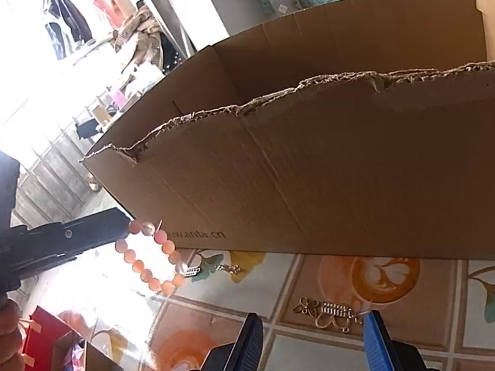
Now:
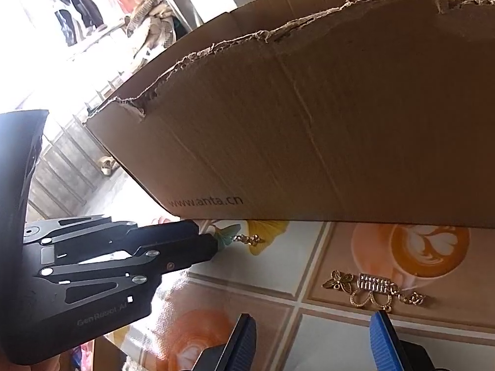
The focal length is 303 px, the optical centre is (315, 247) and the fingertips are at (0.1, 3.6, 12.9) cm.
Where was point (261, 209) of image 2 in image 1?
[240, 242]
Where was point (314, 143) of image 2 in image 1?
[281, 193]
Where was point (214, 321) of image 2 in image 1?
[201, 340]
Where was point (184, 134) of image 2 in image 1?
[173, 181]
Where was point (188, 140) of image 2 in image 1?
[176, 185]
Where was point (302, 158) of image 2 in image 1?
[272, 205]
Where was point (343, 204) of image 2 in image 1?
[309, 240]
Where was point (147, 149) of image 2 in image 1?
[140, 190]
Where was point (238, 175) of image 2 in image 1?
[220, 215]
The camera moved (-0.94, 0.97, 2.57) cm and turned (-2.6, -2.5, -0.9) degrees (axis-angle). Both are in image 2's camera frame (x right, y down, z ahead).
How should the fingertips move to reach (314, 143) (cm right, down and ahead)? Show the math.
Match in image 1: (281, 193)
Lens distortion: too large to triangulate
Depth ≈ 11.9 cm
Right of the camera ≈ 0.0 cm
Down from the camera ≈ -4.3 cm
Offset = (right, down, depth) - fingertips = (0.0, -4.3, 11.9) - (0.1, 3.6, 12.9) = (-0.1, -7.9, -1.0) cm
Between the fingers? no
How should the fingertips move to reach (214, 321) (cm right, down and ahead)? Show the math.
Match in image 1: (201, 340)
Lens distortion: too large to triangulate
Depth ≈ 15.9 cm
Right of the camera ≈ -5.6 cm
Down from the camera ≈ 4.1 cm
Offset = (right, down, depth) - fingertips = (-5.6, 4.1, 15.9) - (0.1, 3.6, 12.9) = (-5.7, 0.5, 3.0) cm
Between the fingers? no
